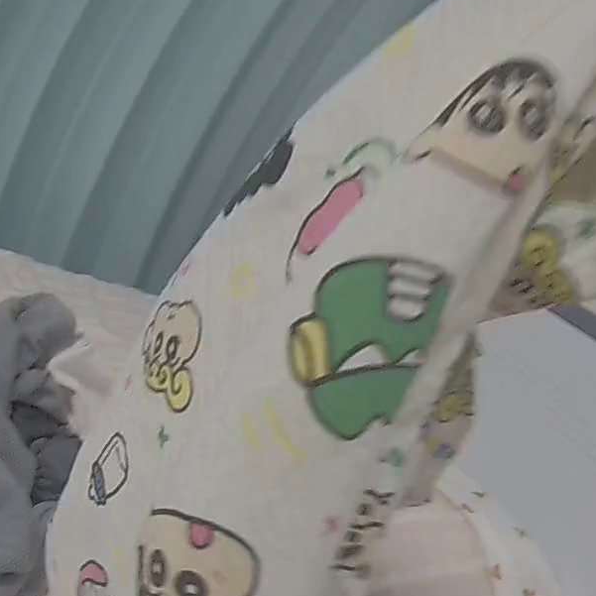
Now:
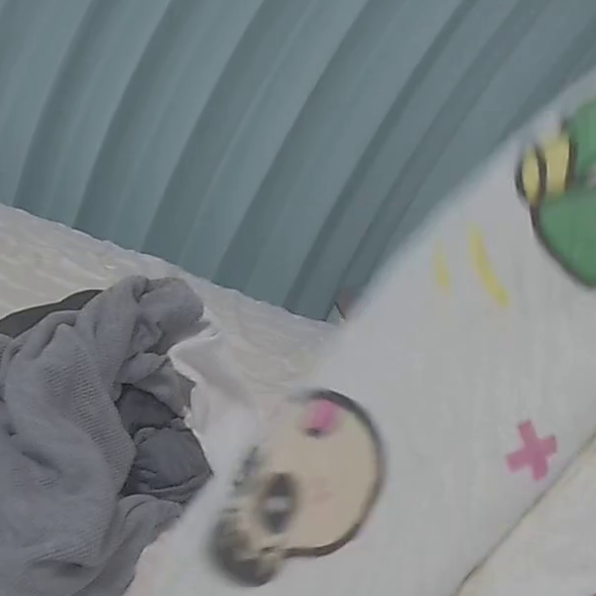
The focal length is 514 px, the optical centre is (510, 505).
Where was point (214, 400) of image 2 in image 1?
[90, 400]
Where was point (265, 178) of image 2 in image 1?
[109, 155]
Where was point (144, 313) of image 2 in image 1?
[24, 333]
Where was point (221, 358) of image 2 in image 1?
[94, 362]
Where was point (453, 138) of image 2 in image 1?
[300, 100]
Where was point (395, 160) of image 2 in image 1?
[241, 125]
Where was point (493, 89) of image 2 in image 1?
[340, 50]
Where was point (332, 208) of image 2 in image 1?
[179, 179]
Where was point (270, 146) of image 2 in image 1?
[114, 121]
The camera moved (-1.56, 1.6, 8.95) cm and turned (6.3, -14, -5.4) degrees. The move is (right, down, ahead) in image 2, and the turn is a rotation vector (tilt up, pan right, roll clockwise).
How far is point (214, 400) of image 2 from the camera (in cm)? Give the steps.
Same point in image 1: (90, 400)
Lens distortion: too large to triangulate
Depth by eye: about 48.0 cm
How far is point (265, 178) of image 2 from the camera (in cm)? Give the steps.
Same point in image 1: (109, 155)
Lens distortion: too large to triangulate
Depth by eye: about 110.1 cm
